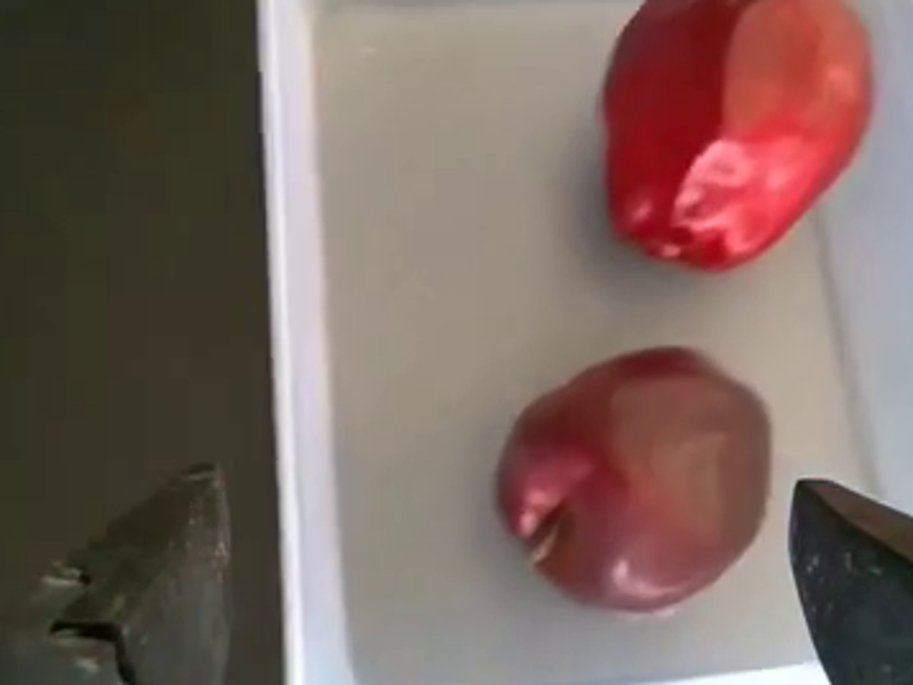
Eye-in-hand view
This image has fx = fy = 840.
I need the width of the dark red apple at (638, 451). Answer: Approximately 2.9 inches.
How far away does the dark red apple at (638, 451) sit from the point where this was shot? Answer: I'd say 8.1 inches.
